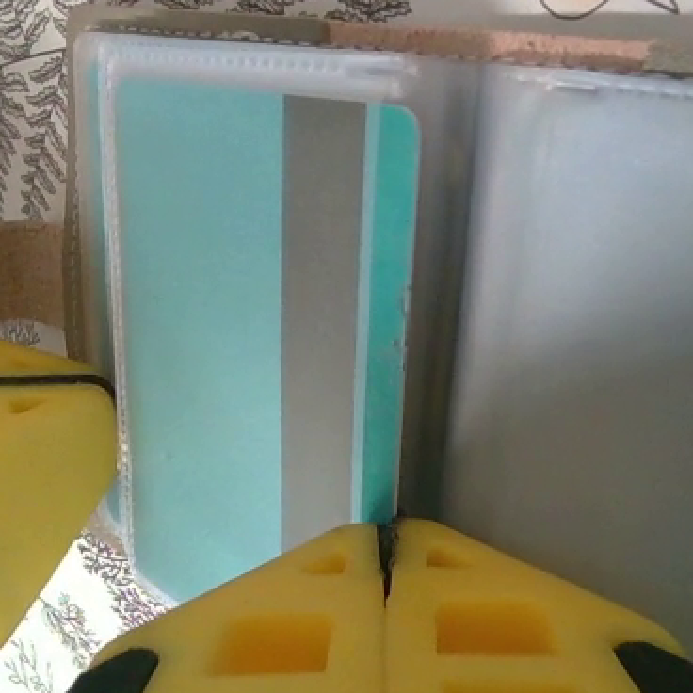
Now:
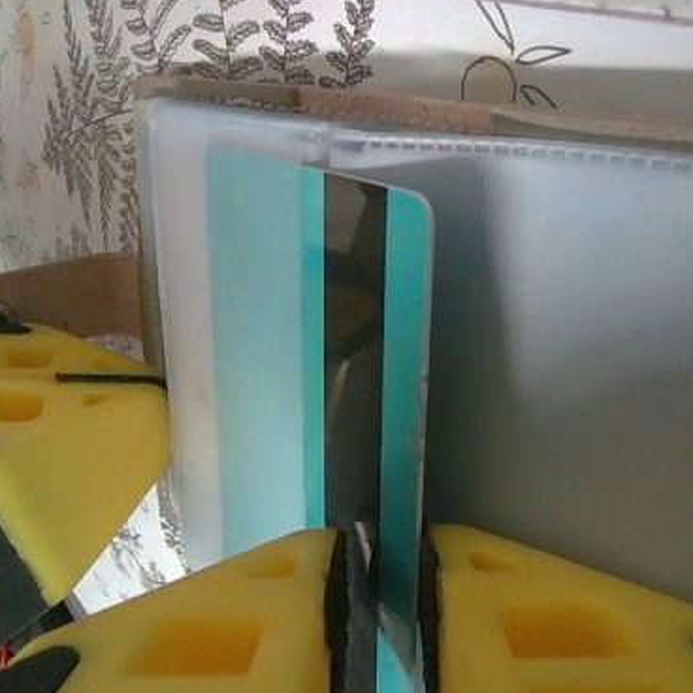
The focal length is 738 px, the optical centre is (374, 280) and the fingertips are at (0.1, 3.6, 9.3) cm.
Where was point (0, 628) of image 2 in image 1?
out of view
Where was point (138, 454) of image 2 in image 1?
[81, 470]
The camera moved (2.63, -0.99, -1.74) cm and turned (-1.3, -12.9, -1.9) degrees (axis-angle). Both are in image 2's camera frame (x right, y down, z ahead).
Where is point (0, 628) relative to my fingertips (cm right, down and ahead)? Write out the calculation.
In image 1: out of view, so can't triangulate
Depth by eye ≈ 13.1 cm
Right of the camera = (x - centre x) × depth / focal length = (0 - 374) × 13.1 / 738 = -6.6 cm
Down from the camera = (y - centre y) × depth / focal length = (628 - 280) × 13.1 / 738 = 6.2 cm
From the fingertips = (right, down, depth) - fingertips = (-6.6, 6.2, 13.1) - (0.1, 3.6, 9.3) = (-6.7, 2.6, 3.8) cm
Between the fingers? no
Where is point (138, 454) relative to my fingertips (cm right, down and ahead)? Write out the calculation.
In image 1: (81, 470)
Lens distortion: small
Corrected for the turn = (81, 470) rotated by (1.3, 12.9, 1.9) degrees = (256, 435)
Parallax in x = 256 - 138 = 118 px
Pixels from centre = 256 - 374 = -118 px
Depth = (focal length × move right - pixels from centre × move ahead) / parallax = (738 × 2.63 - (-118) × (-1.74)) / 118 = (1940.94 - 205.32) / 118 = 1735.62 / 118 = 14.7 cm
Right of the camera = (x - centre x) × depth / focal length = (138 - 374) × 14.7 / 738 = -4.7 cm
Down from the camera = (y - centre y) × depth / focal length = (454 - 280) × 14.7 / 738 = 3.5 cm
From the fingertips = (right, down, depth) - fingertips = (-4.7, 3.5, 14.7) - (0.1, 3.6, 9.3) = (-4.8, -0.1, 5.4) cm
Between the fingers? no
